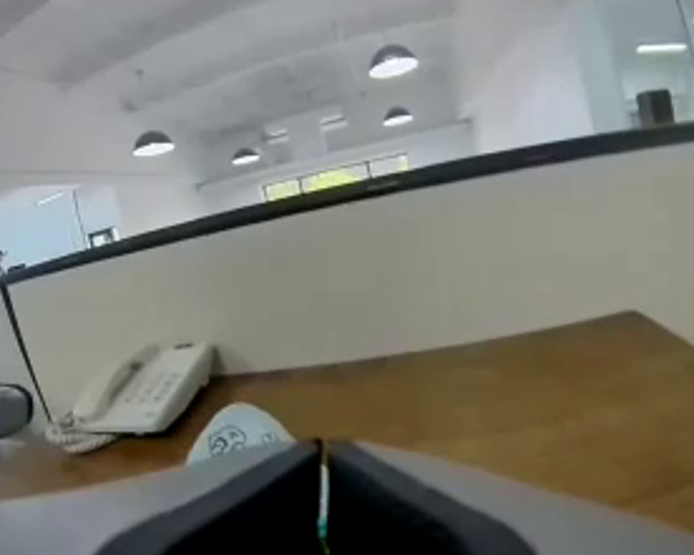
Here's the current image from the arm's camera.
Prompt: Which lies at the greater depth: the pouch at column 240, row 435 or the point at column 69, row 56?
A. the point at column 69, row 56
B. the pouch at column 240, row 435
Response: A

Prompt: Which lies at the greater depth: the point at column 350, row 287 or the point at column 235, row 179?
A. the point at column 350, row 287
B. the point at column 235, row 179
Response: B

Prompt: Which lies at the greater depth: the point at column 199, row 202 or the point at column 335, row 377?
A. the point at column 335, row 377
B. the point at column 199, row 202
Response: B

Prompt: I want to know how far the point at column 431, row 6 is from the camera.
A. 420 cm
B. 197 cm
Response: A

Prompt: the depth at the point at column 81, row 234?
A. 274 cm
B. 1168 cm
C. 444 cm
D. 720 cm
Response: C

